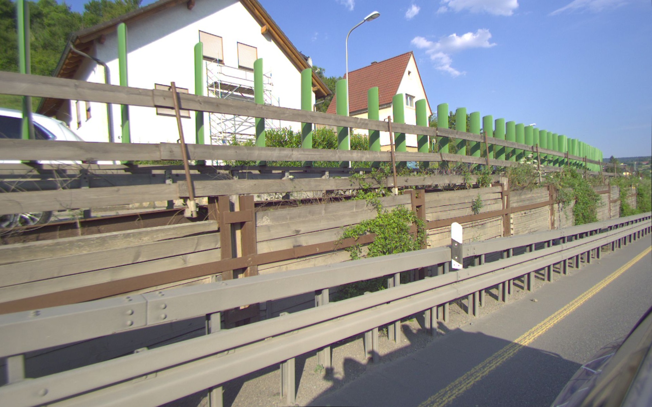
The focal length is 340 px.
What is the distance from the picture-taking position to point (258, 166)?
388cm

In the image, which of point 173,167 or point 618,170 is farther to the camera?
point 618,170

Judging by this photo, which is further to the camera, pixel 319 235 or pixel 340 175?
pixel 340 175

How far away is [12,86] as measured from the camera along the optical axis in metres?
2.36

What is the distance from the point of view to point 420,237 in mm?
5033

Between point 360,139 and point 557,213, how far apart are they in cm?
924

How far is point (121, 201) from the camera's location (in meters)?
2.78

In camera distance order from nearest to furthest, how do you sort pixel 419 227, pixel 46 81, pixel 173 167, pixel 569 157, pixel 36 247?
pixel 36 247 < pixel 46 81 < pixel 173 167 < pixel 419 227 < pixel 569 157

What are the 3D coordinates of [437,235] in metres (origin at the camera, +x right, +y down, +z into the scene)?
(1.88, 0.57, 5.45)

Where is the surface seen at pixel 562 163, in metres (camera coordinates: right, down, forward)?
(8.37, -1.20, 11.70)

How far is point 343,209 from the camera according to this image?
4147mm

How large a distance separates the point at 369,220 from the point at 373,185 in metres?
0.67

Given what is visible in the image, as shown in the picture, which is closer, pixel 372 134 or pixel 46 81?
pixel 46 81

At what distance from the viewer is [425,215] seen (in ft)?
17.0

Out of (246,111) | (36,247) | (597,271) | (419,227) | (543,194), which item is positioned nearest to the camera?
(36,247)

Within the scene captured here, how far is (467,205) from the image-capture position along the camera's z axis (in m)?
6.06

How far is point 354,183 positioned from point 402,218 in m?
0.82

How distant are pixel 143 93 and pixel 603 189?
1693 cm

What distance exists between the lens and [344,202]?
13.7 feet

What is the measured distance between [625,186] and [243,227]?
67.3ft

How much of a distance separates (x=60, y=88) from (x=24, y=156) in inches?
22.0

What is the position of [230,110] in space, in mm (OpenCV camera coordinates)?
(-928, -883, 3446)

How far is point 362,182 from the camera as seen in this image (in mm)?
4631
